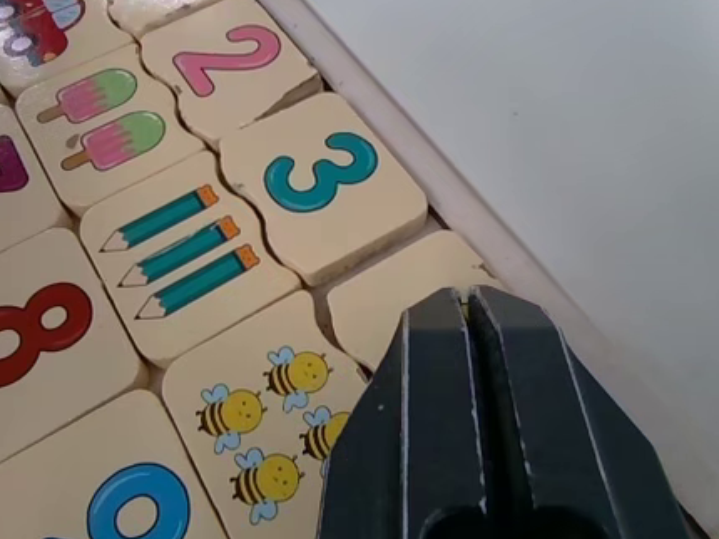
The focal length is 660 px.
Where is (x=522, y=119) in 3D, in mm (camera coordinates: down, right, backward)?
(-30, 33, -129)

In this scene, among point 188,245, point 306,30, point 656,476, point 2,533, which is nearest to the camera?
point 656,476

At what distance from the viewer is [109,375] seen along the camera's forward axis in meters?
0.10

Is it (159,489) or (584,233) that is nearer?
(159,489)

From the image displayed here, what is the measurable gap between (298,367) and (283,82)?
6.1cm

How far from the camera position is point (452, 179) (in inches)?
4.73

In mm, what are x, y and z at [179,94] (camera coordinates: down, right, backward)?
(-35, -36, -133)

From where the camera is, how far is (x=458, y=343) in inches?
3.22

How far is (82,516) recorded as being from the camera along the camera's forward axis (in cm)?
9.4

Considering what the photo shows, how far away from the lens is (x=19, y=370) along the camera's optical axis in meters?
0.11

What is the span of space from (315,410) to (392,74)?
0.07m

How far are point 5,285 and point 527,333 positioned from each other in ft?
0.29

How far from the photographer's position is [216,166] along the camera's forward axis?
12.3 cm

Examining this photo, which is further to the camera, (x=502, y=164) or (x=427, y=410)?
(x=502, y=164)

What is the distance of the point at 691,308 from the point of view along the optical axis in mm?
107

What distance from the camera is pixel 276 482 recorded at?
94 mm

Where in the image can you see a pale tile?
[398, 300]

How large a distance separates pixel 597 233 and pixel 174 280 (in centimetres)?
7.5
